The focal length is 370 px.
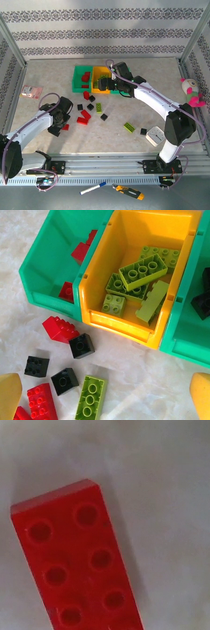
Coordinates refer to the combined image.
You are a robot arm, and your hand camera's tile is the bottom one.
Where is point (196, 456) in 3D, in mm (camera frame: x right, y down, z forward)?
(35, -27, 151)

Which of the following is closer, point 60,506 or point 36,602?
point 60,506

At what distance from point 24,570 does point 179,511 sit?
6.6cm

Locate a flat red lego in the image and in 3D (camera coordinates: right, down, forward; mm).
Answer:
(77, 572), at (-10, 17, 129)

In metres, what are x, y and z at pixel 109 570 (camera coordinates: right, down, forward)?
(0.001, 0.016, 0.133)

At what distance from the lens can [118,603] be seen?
0.439 ft

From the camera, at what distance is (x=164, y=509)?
153 millimetres

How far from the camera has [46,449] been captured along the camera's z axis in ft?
0.445

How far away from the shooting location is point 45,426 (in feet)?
0.439

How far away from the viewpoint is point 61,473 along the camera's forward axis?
13.9cm

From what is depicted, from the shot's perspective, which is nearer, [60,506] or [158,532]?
[60,506]

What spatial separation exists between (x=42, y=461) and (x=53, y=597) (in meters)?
0.050

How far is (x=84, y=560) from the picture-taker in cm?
12.8

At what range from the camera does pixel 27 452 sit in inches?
5.28

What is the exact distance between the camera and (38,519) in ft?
0.396

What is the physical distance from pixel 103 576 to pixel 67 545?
1.9 cm
